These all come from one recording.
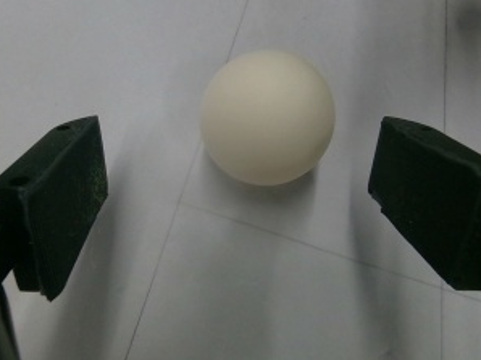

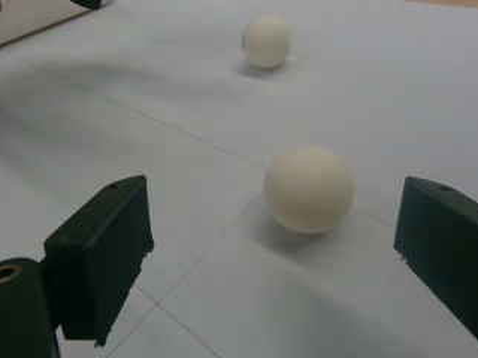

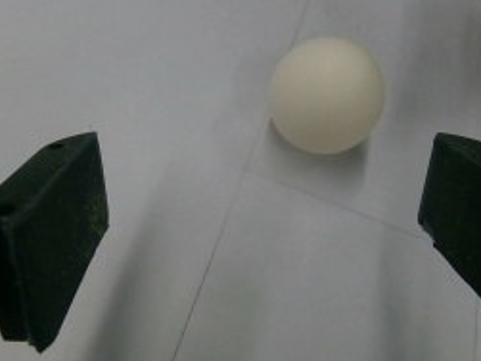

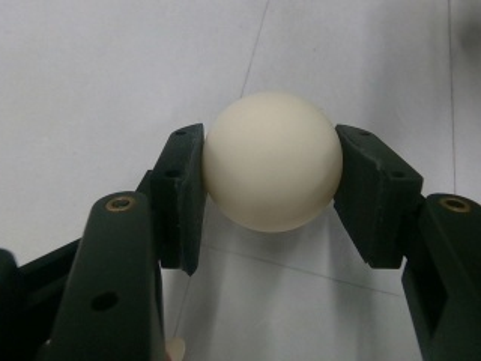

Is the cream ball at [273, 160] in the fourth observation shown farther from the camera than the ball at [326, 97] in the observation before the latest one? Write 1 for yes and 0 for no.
0
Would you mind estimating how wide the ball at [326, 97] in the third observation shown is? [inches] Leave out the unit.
1.5
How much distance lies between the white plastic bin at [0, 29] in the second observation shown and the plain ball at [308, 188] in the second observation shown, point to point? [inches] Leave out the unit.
16.1
